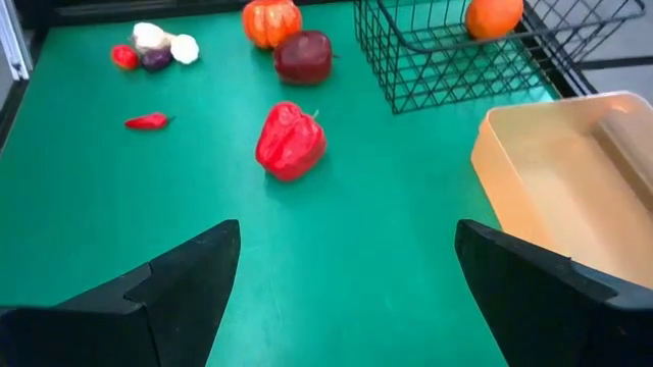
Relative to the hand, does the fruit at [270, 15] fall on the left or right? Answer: left
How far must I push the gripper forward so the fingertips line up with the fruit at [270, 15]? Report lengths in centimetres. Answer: 38.7 cm
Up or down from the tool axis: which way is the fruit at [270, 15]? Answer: up
